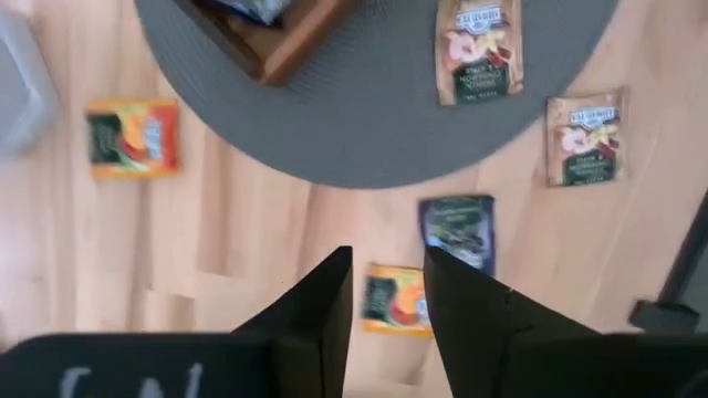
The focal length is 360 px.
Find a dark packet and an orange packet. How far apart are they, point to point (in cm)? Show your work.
Dark packet: at (458, 230), depth ≈ 31.4 cm
Orange packet: at (395, 301), depth ≈ 33.3 cm
Difference in the image plane ≈ 8.6 cm
Depth difference = 33.3 - 31.4 = 1.9 cm
Straight-line distance = √(difference in the image plane² + depth difference²) = √(8.6² + 1.9²) = 8.8 cm
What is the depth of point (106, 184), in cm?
30.8
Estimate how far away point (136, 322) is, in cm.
34.5
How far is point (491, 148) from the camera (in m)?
0.295
